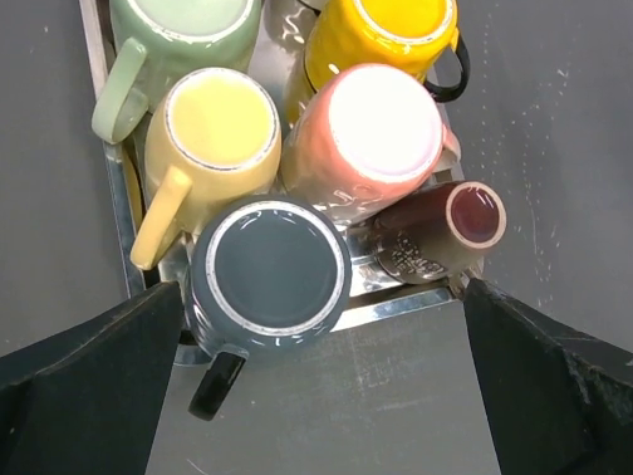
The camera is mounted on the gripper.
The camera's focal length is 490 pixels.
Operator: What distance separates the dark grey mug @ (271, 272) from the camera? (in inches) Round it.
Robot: 10
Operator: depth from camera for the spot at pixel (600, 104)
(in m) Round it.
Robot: 0.46
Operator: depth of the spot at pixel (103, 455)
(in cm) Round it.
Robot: 10
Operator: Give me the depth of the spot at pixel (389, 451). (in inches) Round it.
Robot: 14
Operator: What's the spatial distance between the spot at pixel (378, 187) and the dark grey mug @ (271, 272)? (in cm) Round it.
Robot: 8
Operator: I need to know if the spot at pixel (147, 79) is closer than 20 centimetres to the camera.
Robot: No.
